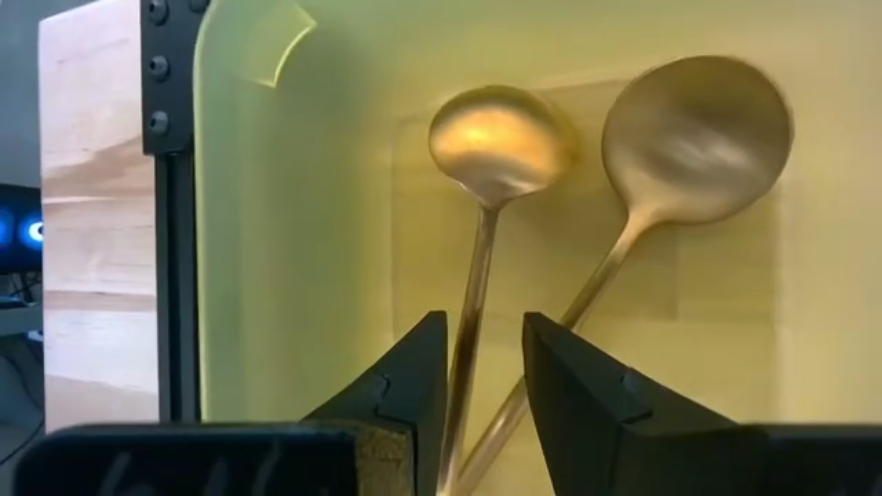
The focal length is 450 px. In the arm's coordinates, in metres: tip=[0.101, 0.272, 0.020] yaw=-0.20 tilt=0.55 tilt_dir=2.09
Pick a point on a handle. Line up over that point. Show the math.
Handle: at (478, 273)
Going straight down, the gripper lands at: (510, 320)
Error right in the picture ≈ -0.009 m
Error up in the picture ≈ 0.014 m
Picture right, in the arm's axes = (cos(yaw), sin(yaw)) = (cos(-0.20), sin(-0.20)) = (0.980, -0.199)
Picture up, in the arm's axes = (-sin(yaw), cos(yaw)) = (0.199, 0.980)
Move = error right * picture right + error up * picture up = -0.009 * (0.980, -0.199) + 0.014 * (0.199, 0.980) = (-0.006, 0.016) m
Target = tip + move = (0.101, 0.272) + (-0.006, 0.016) = (0.095, 0.288) m
Distance to move = sqrt((-0.006)^2 + 0.016^2) = 0.017 m
Lined up already (within 0.02 m)? 0.017 < 0.02, so yes
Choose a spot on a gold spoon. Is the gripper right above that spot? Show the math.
Gold spoon: at (699, 121)
Going straight down, the gripper lands at: (510, 320)
Error right in the picture ≈ 0.048 m
Error up in the picture ≈ 0.046 m
Picture right, in the arm's axes = (cos(yaw), sin(yaw)) = (cos(-0.20), sin(-0.20)) = (0.980, -0.199)
Picture up, in the arm's axes = (-sin(yaw), cos(yaw)) = (0.199, 0.980)
Move = error right * picture right + error up * picture up = 0.048 * (0.980, -0.199) + 0.046 * (0.199, 0.980) = (0.056, 0.036) m
Target = tip + move = (0.101, 0.272) + (0.056, 0.036) = (0.157, 0.308) m
Distance to move = sqrt(0.056^2 + 0.036^2) = 0.067 m
Lined up (within 0.02 m)? 0.067 >= 0.02, so no
